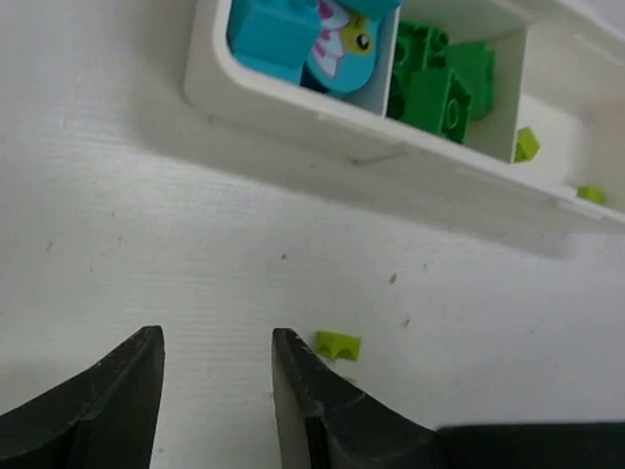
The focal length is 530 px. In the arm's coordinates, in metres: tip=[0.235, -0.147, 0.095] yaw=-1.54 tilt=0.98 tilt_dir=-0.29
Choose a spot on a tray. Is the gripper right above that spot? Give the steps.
Tray: pixel (284, 99)
Where the gripper would land: (143, 321)
Gap right in the picture ~ 0.034 m
Gap up in the picture ~ 0.081 m
Picture right, in the arm's axes = (cos(yaw), sin(yaw)) = (cos(-1.54), sin(-1.54)) = (0.031, -1.000)
Picture up, in the arm's axes = (-sin(yaw), cos(yaw)) = (1.000, 0.031)
Move = gap right * picture right + gap up * picture up = 0.034 * (0.031, -1.000) + 0.081 * (1.000, 0.031) = (0.082, -0.031) m
Target = tip + move = (0.235, -0.147) + (0.082, -0.031) = (0.317, -0.178) m
Distance to move = sqrt(0.082**2 + (-0.031)**2) = 0.088 m
Lined up (within 0.02 m)? 0.088 >= 0.02, so no
